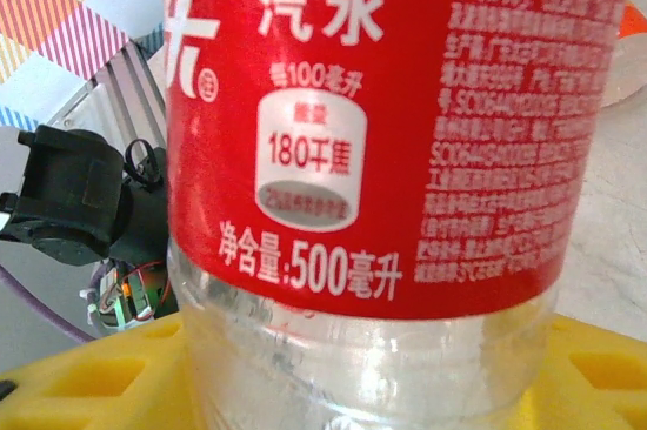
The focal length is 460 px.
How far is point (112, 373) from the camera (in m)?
0.070
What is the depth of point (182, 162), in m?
0.060
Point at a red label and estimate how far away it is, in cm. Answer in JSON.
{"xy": [389, 41], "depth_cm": 4.9}
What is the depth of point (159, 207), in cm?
40.1
